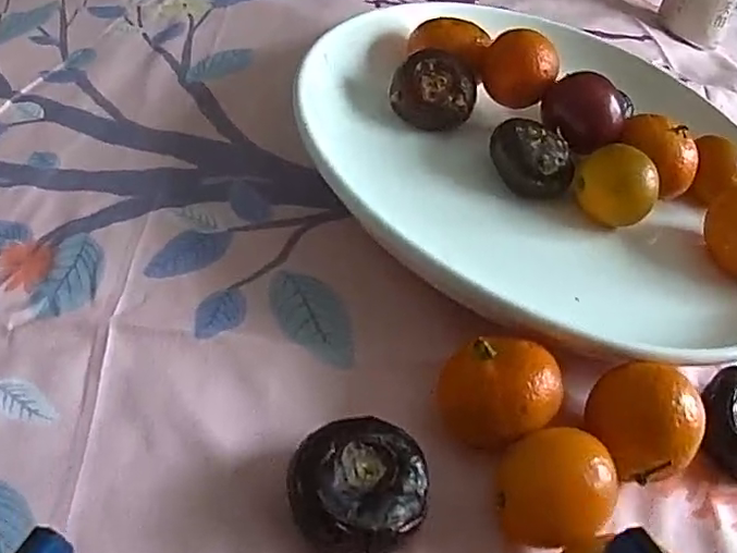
- If I'm looking through this camera, how far away is the orange at (555, 495) (m)?
- ~0.170m
- Can you estimate how wide the wrinkled dark purple fruit at (429, 87) actually is (m)?
- ~0.039m
- What is the depth value of the wrinkled dark purple fruit at (429, 87) (m)?
- ~0.285m
- whats closer to the camera the dark brown wrinkled fruit at (356, 480) or the white plate
- the dark brown wrinkled fruit
